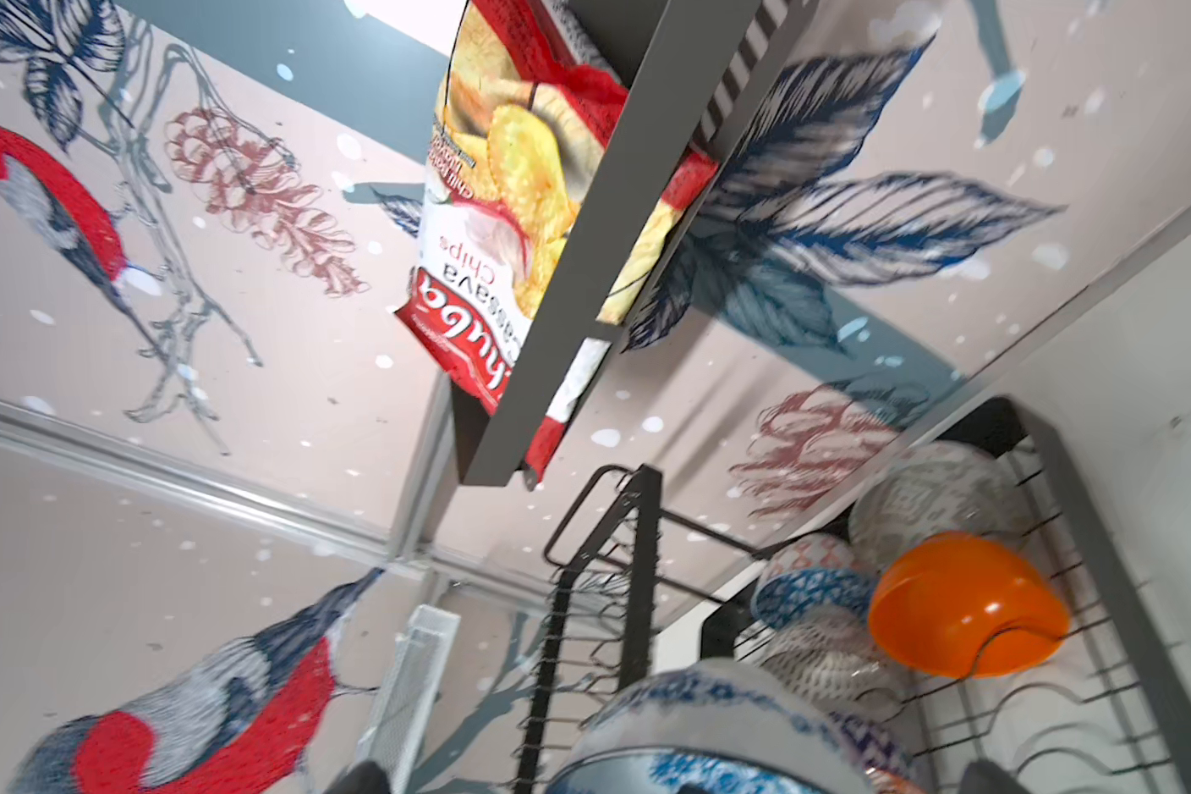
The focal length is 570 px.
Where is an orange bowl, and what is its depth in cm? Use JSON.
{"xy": [963, 599], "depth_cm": 37.4}
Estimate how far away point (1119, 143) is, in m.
0.399
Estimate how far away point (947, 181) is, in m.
0.431
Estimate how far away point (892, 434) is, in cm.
61.4
